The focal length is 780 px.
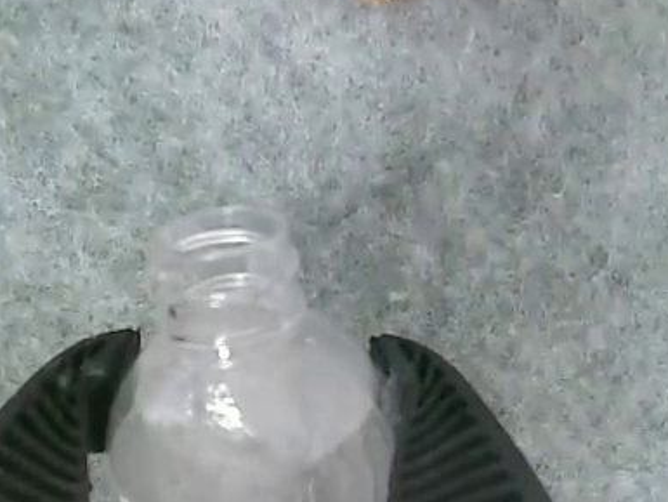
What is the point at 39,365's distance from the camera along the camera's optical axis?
195 millimetres

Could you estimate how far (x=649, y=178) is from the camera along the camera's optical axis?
245 mm

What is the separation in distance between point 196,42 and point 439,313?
100 millimetres

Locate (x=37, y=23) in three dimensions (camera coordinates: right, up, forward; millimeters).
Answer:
(-72, 55, 186)

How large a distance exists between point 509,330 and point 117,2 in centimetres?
14.1

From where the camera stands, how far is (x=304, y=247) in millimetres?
211

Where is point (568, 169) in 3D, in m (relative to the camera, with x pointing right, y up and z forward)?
(0.069, 0.024, 0.235)

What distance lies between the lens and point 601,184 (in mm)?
239

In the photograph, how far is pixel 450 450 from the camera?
0.11m

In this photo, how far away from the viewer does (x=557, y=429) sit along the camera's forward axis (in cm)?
24.0

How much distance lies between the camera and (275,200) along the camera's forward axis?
8.20 inches

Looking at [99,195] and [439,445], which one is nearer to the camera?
[439,445]

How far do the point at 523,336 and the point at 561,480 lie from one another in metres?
0.05

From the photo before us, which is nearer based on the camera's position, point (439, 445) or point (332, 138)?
point (439, 445)

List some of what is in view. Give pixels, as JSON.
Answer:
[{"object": "open clear bottle", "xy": [242, 403]}]

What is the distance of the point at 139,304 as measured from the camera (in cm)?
20.1

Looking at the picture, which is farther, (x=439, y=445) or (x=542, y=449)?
(x=542, y=449)

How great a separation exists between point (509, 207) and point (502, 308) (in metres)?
0.03
